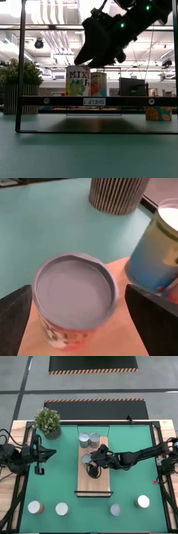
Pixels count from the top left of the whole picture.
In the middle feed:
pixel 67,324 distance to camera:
101 millimetres
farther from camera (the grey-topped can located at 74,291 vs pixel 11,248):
Pixel 11,248
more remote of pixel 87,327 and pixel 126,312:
Pixel 126,312
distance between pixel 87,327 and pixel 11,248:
238 millimetres
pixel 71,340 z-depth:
122 millimetres
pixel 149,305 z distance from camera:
86 millimetres
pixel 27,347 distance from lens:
159 millimetres
